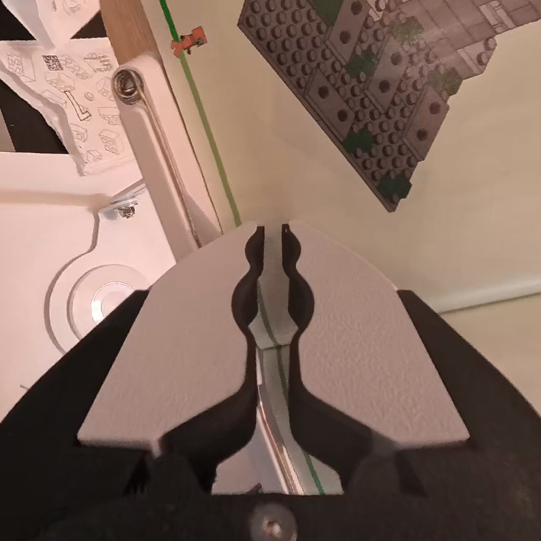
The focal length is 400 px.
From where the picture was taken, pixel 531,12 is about 11 centimeters away.
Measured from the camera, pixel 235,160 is 14 centimeters away.
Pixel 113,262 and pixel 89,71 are 15 centimeters apart.
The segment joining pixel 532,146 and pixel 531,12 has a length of 4 centimeters.
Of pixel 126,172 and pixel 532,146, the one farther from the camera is pixel 126,172.
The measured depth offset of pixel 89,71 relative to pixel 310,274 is 19 centimeters.
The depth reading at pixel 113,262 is 29 centimeters.
